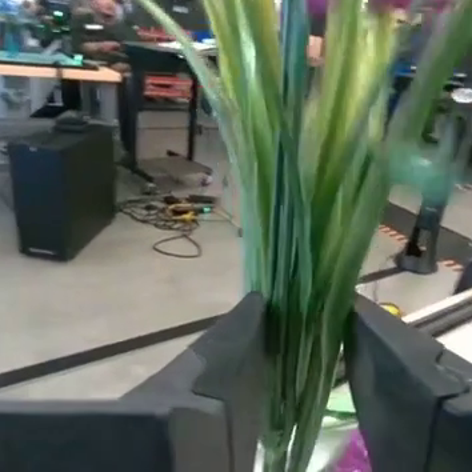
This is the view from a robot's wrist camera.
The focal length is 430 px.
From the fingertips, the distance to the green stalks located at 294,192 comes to 3 centimeters.
